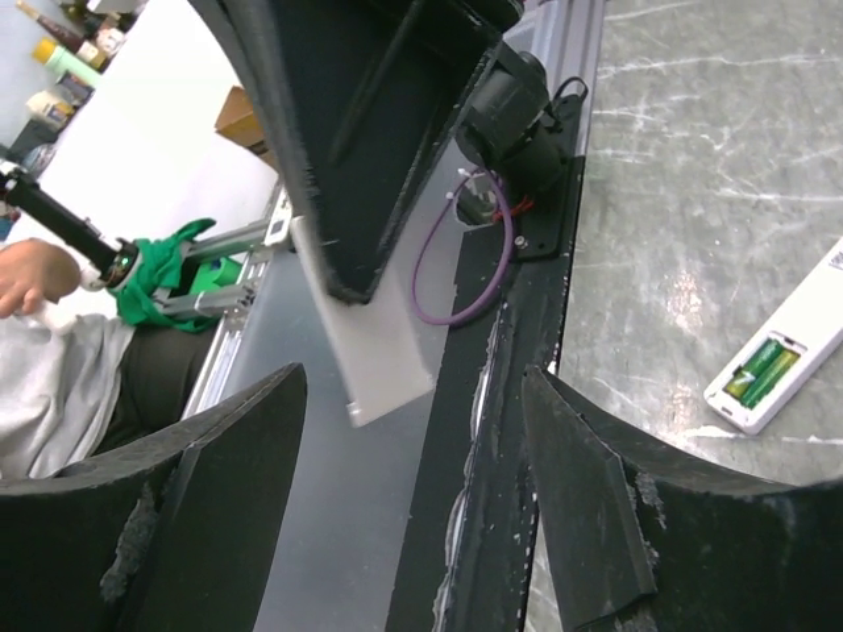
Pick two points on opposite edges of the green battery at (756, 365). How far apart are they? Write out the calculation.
Actual size ≈ 4.3 cm
Opposite edges: (731, 394), (776, 343)
Apparent size = √((776 − 731)² + (394 − 343)²) = 68 px
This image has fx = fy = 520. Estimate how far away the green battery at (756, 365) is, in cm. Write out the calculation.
Depth = focal length × actual size / apparent size = 520 × 4.3 / 68 = 32.9 cm
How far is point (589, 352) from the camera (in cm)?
42.0
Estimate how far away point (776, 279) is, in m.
0.36
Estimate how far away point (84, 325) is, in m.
0.92
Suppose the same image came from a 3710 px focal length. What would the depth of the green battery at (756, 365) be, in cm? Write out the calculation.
Depth = focal length × actual size / apparent size = 3710 × 4.3 / 68 = 234.6 cm
